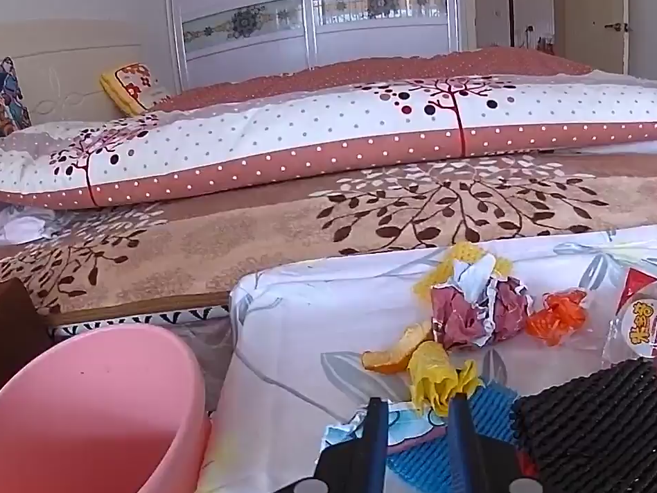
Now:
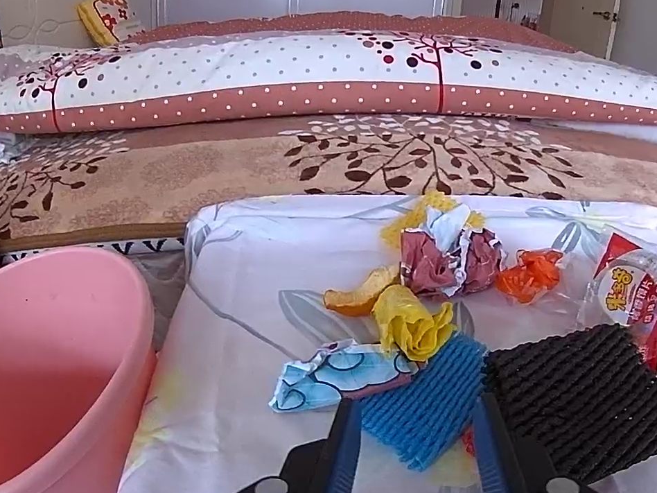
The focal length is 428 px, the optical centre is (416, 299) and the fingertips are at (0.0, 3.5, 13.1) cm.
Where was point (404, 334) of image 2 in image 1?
[432, 393]
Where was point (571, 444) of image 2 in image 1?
[594, 481]
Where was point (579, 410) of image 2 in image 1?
[603, 447]
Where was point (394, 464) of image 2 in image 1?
out of view
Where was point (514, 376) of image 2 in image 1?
[540, 420]
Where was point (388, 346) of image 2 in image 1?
[420, 403]
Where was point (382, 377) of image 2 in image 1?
[418, 431]
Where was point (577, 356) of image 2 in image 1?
[601, 395]
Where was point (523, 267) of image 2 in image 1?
[549, 311]
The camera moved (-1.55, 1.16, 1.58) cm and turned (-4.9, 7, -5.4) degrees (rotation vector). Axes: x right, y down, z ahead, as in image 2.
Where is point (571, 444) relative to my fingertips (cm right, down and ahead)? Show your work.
Match in image 1: (594, 481)
Lens distortion: too large to triangulate
Estimated depth ≈ 16.9 cm
Right of the camera ≈ 6.7 cm
Down from the camera ≈ 6.2 cm
From the fingertips = (right, down, depth) - fingertips = (6.7, 6.2, 16.9) - (0.0, 3.5, 13.1) = (6.7, 2.7, 3.8) cm
Is that point where the fingertips would close? no
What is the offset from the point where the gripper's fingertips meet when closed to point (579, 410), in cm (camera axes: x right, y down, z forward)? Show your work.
Match in image 1: (603, 447)
Lens distortion: too large to triangulate
Estimated depth ≈ 18.8 cm
Right of the camera ≈ 7.7 cm
Down from the camera ≈ 5.2 cm
From the fingertips = (right, down, depth) - fingertips = (7.7, 5.2, 18.8) - (0.0, 3.5, 13.1) = (7.7, 1.7, 5.7) cm
Is that point where the fingertips would close? no
